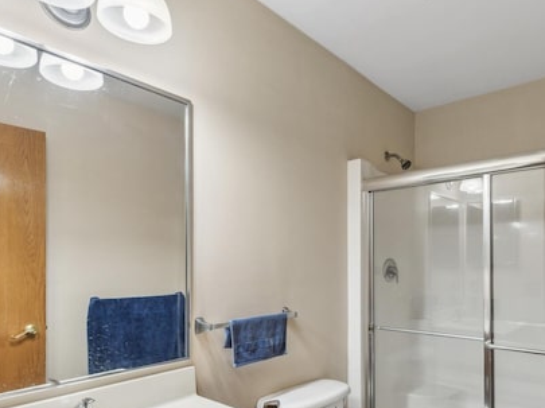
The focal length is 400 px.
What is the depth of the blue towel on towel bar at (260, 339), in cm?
157.1
